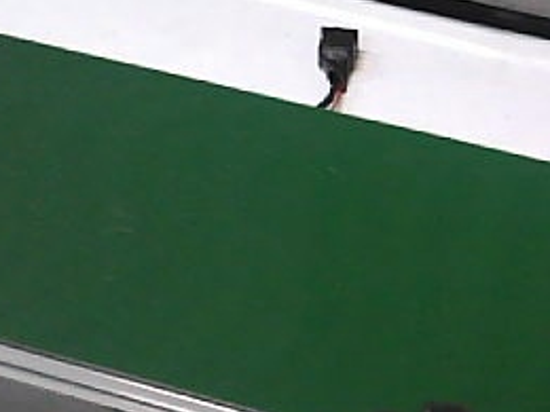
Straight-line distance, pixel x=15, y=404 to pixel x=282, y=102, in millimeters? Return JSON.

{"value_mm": 159}

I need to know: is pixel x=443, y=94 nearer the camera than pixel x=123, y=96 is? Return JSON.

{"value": false}

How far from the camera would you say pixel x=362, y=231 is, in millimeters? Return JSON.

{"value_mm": 393}

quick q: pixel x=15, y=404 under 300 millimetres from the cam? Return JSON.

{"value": false}

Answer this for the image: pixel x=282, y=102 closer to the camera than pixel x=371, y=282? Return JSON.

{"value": false}

